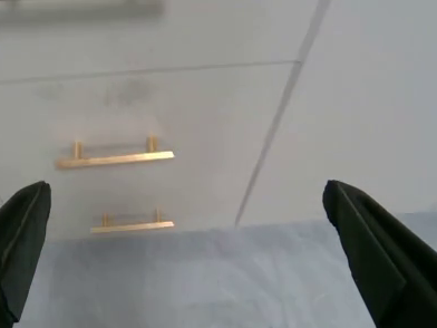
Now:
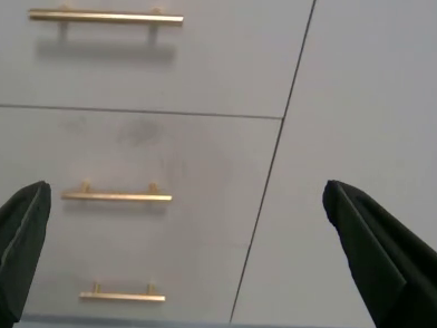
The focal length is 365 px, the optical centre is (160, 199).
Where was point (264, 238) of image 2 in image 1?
[269, 163]
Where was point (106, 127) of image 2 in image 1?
[90, 93]
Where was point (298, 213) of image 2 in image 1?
[305, 141]
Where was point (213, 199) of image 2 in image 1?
[216, 140]
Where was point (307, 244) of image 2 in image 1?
[312, 164]
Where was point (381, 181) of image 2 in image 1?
[399, 105]
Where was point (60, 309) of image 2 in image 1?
[73, 234]
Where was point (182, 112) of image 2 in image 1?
[176, 67]
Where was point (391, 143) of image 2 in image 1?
[419, 69]
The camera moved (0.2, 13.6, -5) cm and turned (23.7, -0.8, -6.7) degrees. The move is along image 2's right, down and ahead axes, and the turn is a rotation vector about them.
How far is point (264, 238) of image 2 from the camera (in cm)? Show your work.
Same point in image 1: (269, 163)
Lens distortion: small
With the camera's turn undone = (269, 163) rotated by (-23.7, 0.8, 6.7) degrees = (275, 332)
Disparity in y = 332 − 238 = 94 px
Pixels from centre = 332 − 199 = 133 px
Depth = (focal length × move down − pixels from centre × move ahead) / disparity = (365 × 13.6 − 133 × (-5)) / 94 = (4964 − (-665)) / 94 = 5629 / 94 = 59.9 cm
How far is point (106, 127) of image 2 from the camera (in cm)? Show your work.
Same point in image 1: (90, 93)
Lens distortion: small
With the camera's turn undone = (90, 93) rotated by (-23.7, 0.8, 6.7) degrees = (101, 240)
Disparity in y = 240 − 127 = 113 px
Pixels from centre = 240 − 199 = 41 px
Depth = (focal length × move down − pixels from centre × move ahead) / disparity = (365 × 13.6 − 41 × (-5)) / 113 = (4964 − (-205)) / 113 = 5169 / 113 = 45.7 cm
